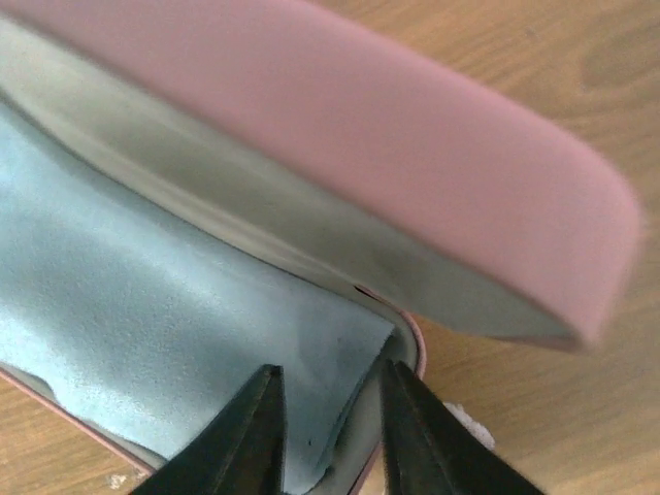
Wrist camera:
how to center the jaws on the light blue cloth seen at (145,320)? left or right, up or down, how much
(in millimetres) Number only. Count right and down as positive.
-51, -7

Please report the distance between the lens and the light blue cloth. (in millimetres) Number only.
109

